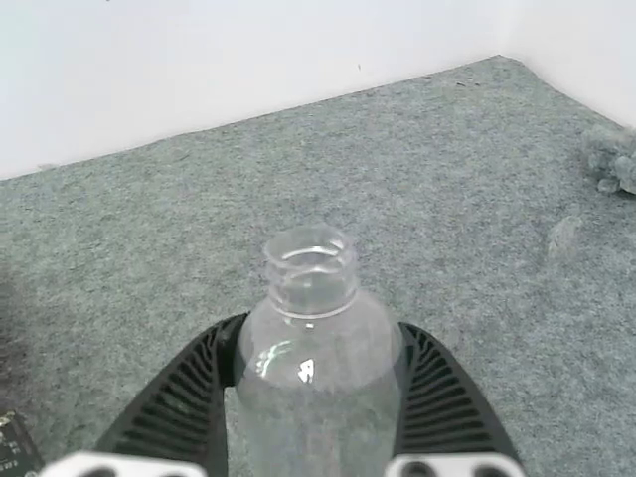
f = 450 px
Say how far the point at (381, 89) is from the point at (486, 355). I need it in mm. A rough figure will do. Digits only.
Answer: 296
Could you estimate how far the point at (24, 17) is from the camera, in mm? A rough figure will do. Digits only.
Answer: 322
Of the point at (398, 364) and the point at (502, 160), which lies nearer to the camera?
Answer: point at (398, 364)
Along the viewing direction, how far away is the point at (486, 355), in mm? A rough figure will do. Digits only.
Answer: 247
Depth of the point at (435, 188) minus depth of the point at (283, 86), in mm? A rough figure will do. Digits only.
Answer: -79
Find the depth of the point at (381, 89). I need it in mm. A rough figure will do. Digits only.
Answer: 449
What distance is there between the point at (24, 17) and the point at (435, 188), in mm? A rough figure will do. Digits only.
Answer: 328
